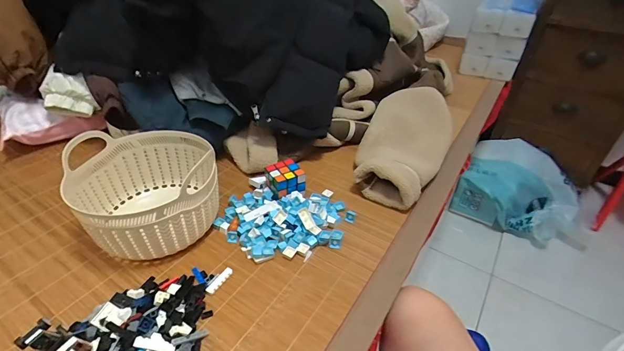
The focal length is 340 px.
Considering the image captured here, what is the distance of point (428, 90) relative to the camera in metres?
0.853

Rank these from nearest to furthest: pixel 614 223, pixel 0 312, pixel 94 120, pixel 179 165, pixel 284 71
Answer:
pixel 0 312 < pixel 179 165 < pixel 284 71 < pixel 94 120 < pixel 614 223

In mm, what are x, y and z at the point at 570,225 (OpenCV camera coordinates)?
(996, 193, 1299)

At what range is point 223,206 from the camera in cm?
65.6

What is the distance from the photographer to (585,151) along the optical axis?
1.408 metres

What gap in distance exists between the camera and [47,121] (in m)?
0.783

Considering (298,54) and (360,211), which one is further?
(298,54)

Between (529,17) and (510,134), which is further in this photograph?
(510,134)

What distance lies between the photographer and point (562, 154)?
1.453 m

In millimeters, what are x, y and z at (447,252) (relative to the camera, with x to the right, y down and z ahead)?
(486, 277, 1214)

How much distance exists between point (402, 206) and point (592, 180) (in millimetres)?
1371

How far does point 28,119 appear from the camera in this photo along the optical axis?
77.3cm

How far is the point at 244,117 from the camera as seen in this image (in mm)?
749

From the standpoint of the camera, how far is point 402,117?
81.1 centimetres

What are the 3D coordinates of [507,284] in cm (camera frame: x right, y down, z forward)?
(64.4, 35.7, 111.0)

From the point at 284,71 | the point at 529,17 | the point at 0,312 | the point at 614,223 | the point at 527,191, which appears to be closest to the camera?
the point at 0,312

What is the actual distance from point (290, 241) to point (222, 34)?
0.412m

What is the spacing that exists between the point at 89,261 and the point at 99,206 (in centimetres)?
10.1

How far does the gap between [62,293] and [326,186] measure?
482mm

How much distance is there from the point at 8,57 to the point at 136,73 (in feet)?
0.957

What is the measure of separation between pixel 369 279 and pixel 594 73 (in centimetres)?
117.2

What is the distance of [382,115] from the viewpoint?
80.5 centimetres

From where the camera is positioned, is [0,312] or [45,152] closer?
[0,312]
